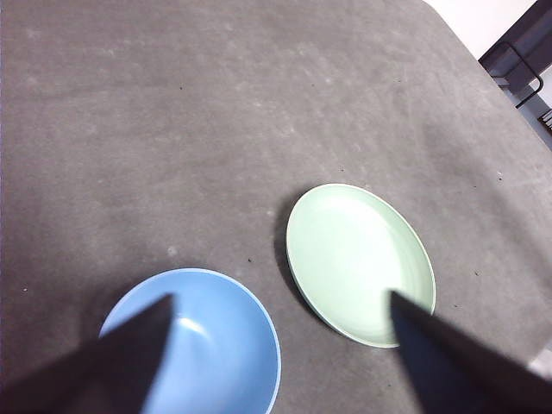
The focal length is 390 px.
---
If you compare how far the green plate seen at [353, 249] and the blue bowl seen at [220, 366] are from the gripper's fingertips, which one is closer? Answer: the blue bowl
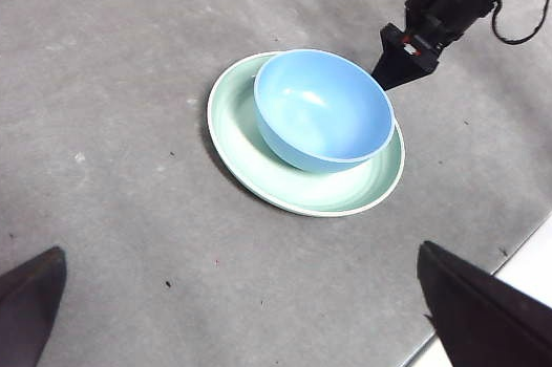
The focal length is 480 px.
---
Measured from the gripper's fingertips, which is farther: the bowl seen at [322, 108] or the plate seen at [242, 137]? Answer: the bowl
